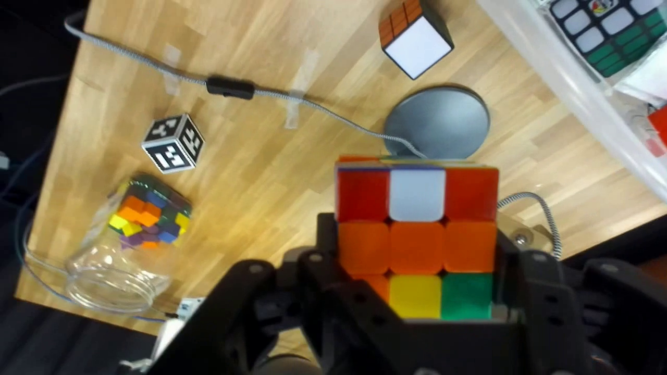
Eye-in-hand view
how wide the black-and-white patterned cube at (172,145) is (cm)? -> Best guess: 7.7 centimeters.
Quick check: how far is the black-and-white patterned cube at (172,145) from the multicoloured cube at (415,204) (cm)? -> 42.9 centimeters
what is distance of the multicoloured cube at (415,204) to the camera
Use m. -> I'd estimate 0.136 meters.
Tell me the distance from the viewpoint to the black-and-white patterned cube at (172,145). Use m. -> Maybe 0.489 meters.
